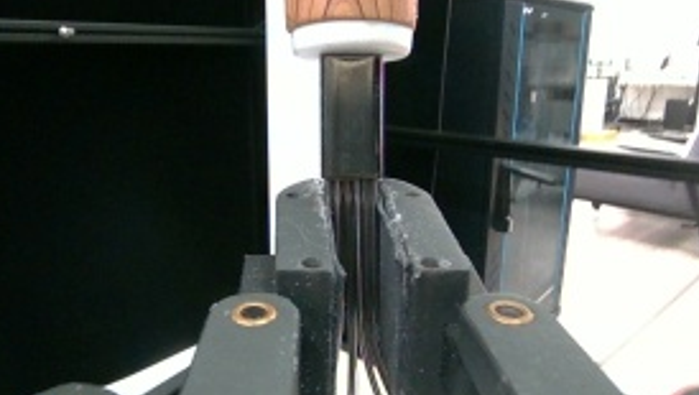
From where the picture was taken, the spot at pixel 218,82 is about one hundred twenty-nine centimetres away.
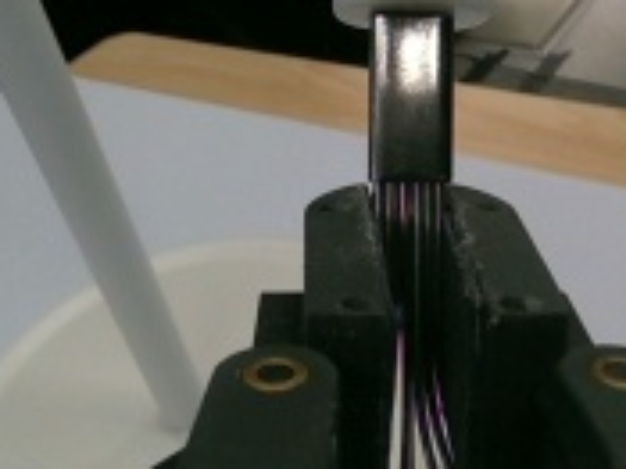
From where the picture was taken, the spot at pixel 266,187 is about forty-four centimetres away.
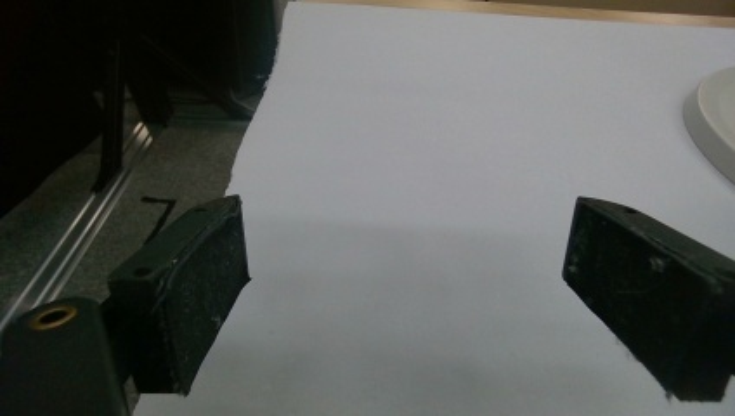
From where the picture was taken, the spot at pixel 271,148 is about nineteen centimetres away.
